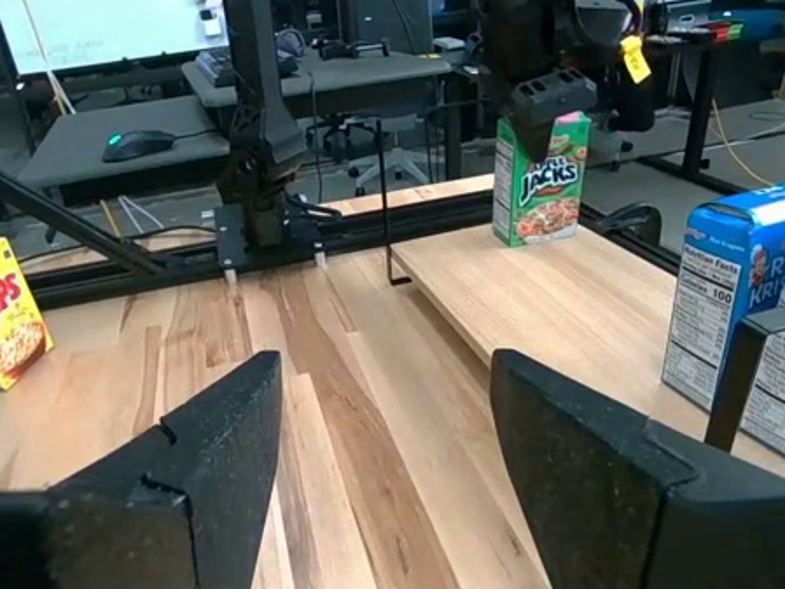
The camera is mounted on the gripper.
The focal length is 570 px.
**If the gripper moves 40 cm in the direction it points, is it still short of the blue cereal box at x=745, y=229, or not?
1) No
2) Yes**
1

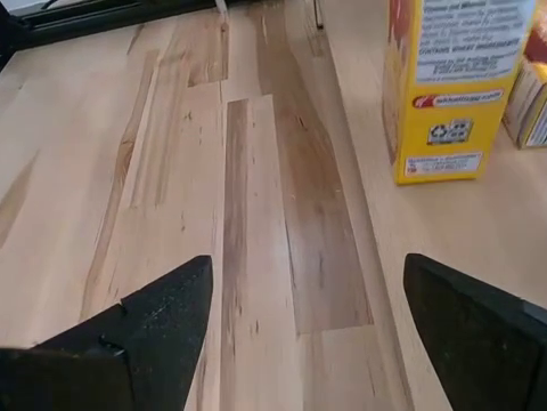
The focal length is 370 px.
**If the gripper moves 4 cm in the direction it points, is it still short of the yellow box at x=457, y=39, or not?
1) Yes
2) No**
1

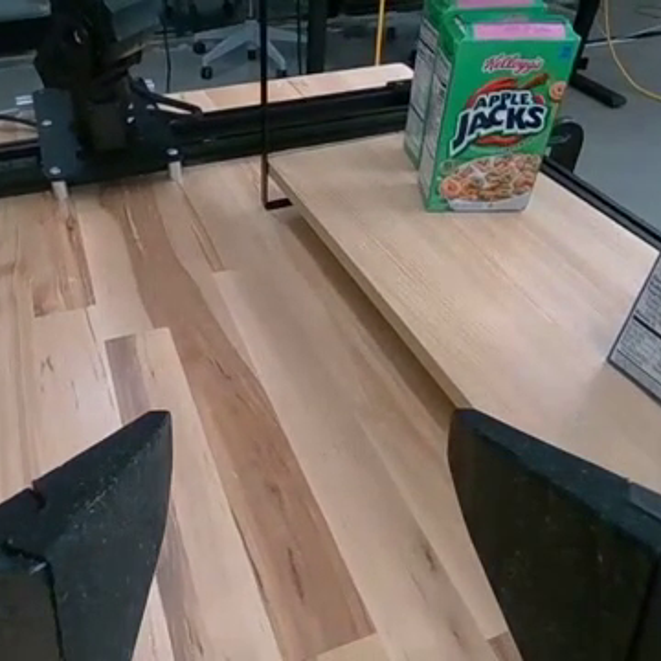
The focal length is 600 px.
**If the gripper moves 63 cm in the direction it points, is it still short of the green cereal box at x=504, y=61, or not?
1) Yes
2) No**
2

